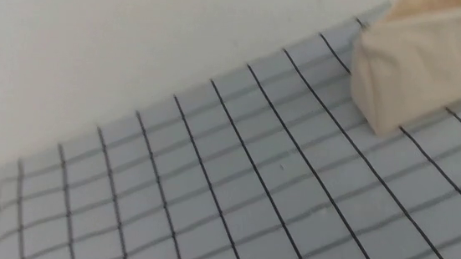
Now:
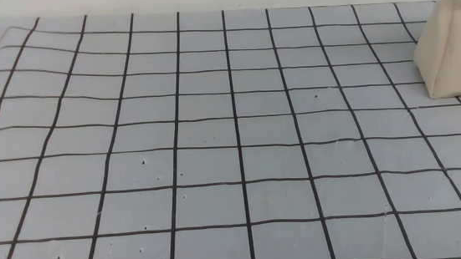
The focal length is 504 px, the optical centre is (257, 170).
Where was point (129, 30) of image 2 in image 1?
[101, 146]
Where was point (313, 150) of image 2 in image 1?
[295, 228]
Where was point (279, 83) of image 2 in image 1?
[247, 162]
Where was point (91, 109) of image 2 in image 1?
[99, 247]
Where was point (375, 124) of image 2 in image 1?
[338, 181]
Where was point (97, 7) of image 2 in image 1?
[65, 131]
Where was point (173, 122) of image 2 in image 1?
[171, 237]
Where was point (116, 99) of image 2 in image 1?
[116, 228]
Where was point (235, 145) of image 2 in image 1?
[229, 245]
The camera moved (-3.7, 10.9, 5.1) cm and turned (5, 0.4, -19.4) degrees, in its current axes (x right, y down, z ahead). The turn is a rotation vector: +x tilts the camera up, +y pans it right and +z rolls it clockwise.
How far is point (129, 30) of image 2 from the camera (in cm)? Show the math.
Match in image 1: (101, 146)
Lens distortion: small
Corrected for the turn = (101, 146) rotated by (-5, -0.4, 19.4) degrees = (107, 138)
Shift in y = 138 − 30 = 108 px
Pixels from centre = 138 − 170 = -32 px
Depth = (focal length × move down − pixels from centre × move ahead) / shift = (504 × 10.9 − (-32) × 5.1) / 108 = (5493.6 − (-163.2)) / 108 = 5656.8 / 108 = 52.4 cm
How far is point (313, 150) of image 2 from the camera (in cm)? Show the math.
Match in image 1: (295, 228)
Lens distortion: small
Corrected for the turn = (295, 228) rotated by (-5, -0.4, 19.4) degrees = (263, 281)
Shift in y = 281 − 150 = 131 px
Pixels from centre = 281 − 170 = 111 px
Depth = (focal length × move down − pixels from centre × move ahead) / shift = (504 × 10.9 − 111 × 5.1) / 131 = (5493.6 − 566.1) / 131 = 4927.5 / 131 = 37.6 cm
